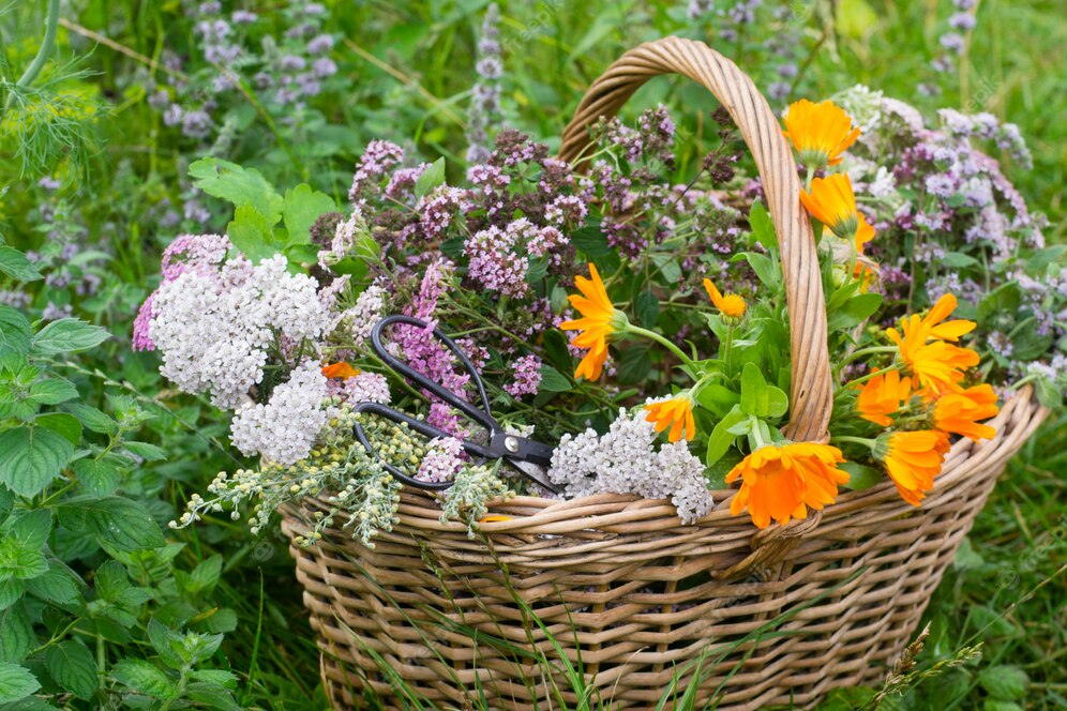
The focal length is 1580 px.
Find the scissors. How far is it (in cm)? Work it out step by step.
Pixel: (483, 415)
Opposite edges: (372, 345), (558, 490)
Apparent size = √((558 - 372)² + (490 - 345)²) = 236 px
Actual size ≈ 12.2 cm
Distance from the camera = focal length · actual size / apparent size = 1580 · 12.2 / 236 = 81.7 cm
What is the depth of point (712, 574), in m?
0.815
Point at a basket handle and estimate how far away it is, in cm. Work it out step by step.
Pixel: (775, 191)
Opposite edges: (652, 43), (826, 438)
Apparent size = √((826 - 652)² + (438 - 43)²) = 432 px
Actual size ≈ 21.7 cm
Distance from the camera = focal length · actual size / apparent size = 1580 · 21.7 / 432 = 79.4 cm
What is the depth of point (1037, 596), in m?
1.062
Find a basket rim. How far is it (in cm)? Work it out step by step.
Pixel: (664, 514)
Opposite edges: (289, 514), (1039, 423)
Apparent size = √((1039 - 289)² + (514 - 423)²) = 756 px
Actual size ≈ 37.8 cm
Distance from the camera = focal length · actual size / apparent size = 1580 · 37.8 / 756 = 79.0 cm
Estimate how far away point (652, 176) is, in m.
0.873
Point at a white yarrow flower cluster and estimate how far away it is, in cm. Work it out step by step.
Pixel: (230, 326)
Opposite edges: (160, 368), (314, 283)
Apparent size = √((314 - 160)² + (368 - 283)²) = 176 px
Actual size ≈ 8.8 cm
Distance from the camera = focal length · actual size / apparent size = 1580 · 8.8 / 176 = 79.0 cm
